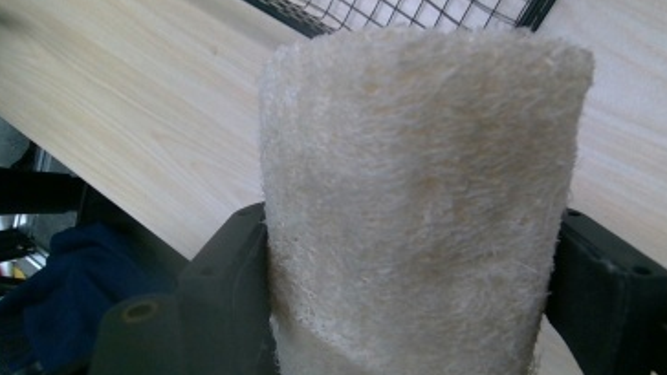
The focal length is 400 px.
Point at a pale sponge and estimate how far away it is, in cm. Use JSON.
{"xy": [420, 231], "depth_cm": 6.2}
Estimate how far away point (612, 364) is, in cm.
7.0
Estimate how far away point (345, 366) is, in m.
0.074
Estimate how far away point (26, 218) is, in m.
1.371
